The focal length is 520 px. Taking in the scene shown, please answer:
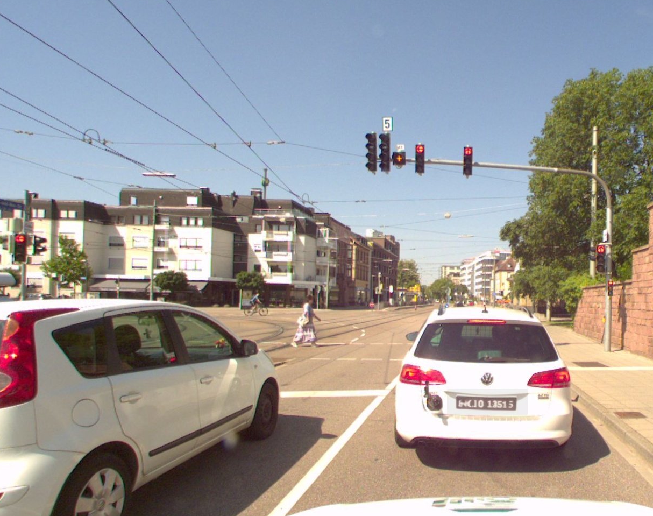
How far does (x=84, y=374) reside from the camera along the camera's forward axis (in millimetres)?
3636

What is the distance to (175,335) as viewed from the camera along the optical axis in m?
4.70

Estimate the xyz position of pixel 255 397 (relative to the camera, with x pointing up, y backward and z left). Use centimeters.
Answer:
(-143, -566, 67)

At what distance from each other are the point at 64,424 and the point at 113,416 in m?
0.32

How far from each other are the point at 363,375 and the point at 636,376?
5.24m

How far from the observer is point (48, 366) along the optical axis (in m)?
3.45

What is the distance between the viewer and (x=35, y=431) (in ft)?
10.8

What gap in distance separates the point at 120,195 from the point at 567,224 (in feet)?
224

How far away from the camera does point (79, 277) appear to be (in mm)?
63168

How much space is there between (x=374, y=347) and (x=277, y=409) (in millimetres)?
10079

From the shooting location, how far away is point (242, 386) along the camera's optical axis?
5.35m

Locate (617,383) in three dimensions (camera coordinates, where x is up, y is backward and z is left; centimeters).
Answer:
(-209, -785, -490)

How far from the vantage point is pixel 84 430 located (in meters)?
3.48

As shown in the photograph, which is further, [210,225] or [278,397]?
[210,225]

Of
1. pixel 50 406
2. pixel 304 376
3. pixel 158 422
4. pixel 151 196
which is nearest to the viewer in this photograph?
pixel 50 406

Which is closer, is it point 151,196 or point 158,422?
point 158,422

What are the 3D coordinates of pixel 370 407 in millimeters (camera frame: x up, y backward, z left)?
(-2042, -7221, -644)

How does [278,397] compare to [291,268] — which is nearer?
[278,397]

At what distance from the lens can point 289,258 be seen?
243ft

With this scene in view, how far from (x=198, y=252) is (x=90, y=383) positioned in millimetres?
70741

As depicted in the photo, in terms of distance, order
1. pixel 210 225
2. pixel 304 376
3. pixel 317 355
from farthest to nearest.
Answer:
pixel 210 225 → pixel 317 355 → pixel 304 376

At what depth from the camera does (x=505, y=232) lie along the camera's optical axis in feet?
89.5

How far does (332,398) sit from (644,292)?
30.4 feet
